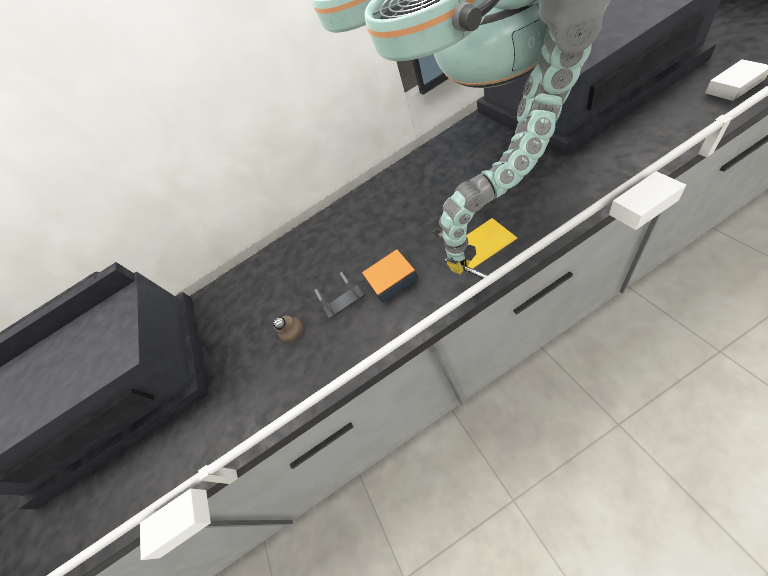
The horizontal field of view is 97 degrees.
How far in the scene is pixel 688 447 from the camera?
145.5 centimetres

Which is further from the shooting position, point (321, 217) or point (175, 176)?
point (175, 176)

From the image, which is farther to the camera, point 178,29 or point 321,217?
point 178,29

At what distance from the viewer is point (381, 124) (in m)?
2.90

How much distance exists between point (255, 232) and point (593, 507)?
115.00 inches

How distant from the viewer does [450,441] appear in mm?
1758

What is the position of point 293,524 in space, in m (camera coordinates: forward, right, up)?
(1.781, -0.474, -1.239)

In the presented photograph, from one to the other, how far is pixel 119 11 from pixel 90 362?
73.58 inches

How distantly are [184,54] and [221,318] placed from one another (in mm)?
1686

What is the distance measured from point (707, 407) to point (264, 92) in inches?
120.09

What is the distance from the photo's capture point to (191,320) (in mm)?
1484

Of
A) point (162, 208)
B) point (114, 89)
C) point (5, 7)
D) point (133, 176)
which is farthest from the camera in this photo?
point (162, 208)

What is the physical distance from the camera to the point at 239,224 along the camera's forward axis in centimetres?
287.9

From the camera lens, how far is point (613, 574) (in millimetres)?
1324

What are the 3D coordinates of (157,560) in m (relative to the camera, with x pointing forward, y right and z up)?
(1.312, -0.874, -1.051)

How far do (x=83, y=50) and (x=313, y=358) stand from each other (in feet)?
6.99

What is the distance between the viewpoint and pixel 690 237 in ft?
6.07

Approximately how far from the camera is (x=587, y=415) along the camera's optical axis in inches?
64.24

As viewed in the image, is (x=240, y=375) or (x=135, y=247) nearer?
(x=240, y=375)

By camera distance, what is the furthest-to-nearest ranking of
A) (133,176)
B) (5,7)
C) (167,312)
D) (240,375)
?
1. (133,176)
2. (5,7)
3. (167,312)
4. (240,375)

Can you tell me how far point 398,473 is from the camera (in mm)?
1754

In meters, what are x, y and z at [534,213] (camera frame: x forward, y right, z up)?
(1.254, 0.555, 0.275)

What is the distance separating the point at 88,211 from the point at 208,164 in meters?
0.84
